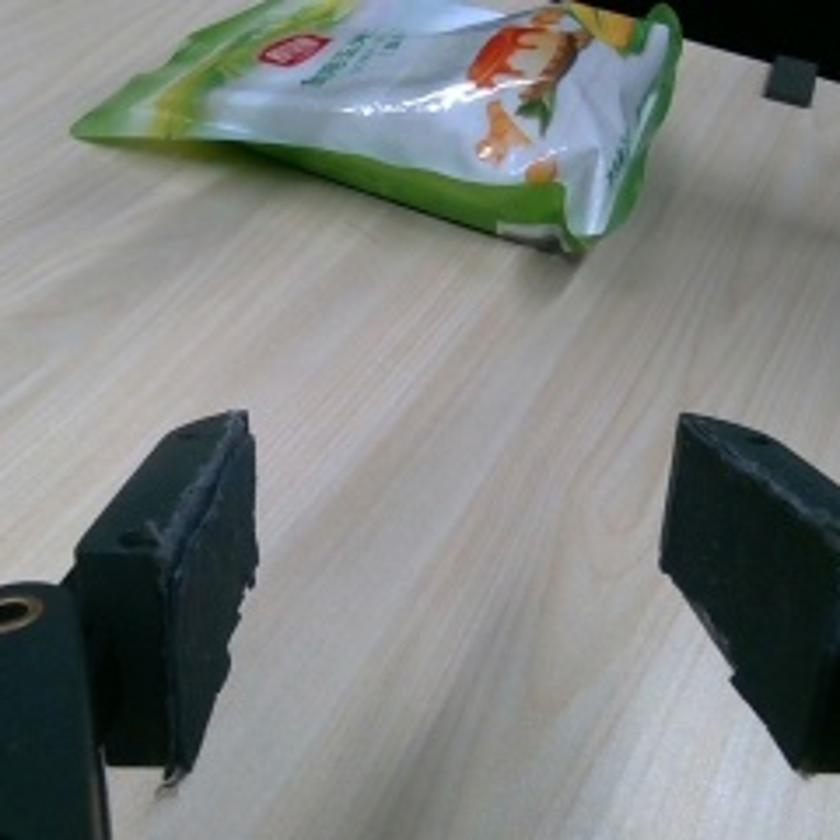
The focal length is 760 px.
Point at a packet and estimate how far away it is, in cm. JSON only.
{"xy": [463, 110], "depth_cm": 24.4}
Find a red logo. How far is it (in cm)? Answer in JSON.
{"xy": [285, 54], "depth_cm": 29.0}
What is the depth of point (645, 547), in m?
0.19
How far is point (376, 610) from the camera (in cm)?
17.3
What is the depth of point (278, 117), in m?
0.26
